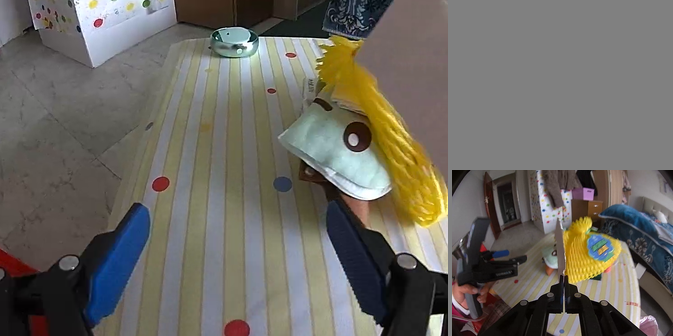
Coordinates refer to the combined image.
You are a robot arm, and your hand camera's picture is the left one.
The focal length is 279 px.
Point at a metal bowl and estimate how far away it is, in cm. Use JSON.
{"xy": [234, 42], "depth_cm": 36.1}
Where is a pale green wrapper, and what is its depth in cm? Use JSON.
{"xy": [333, 152], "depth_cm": 17.9}
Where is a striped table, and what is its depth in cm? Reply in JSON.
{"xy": [238, 192], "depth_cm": 21.2}
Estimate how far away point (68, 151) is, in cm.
84.6
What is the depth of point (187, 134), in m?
0.262
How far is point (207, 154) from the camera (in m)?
0.242
